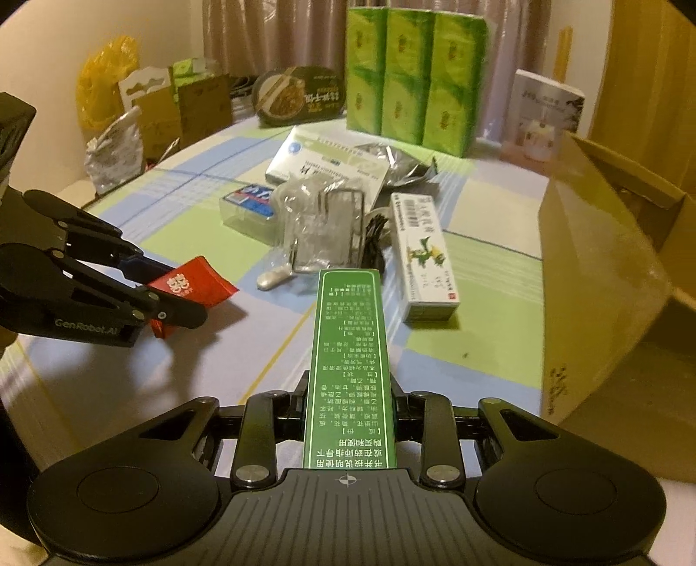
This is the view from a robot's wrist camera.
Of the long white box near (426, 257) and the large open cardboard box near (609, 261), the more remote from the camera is the long white box.
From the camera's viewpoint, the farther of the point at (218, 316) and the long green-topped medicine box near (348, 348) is the point at (218, 316).
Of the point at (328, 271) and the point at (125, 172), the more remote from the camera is the point at (125, 172).
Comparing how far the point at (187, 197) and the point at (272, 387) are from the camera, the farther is the point at (187, 197).
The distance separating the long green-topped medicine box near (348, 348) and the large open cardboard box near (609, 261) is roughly fifteen centimetres.
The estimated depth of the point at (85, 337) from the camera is eleven centimetres.
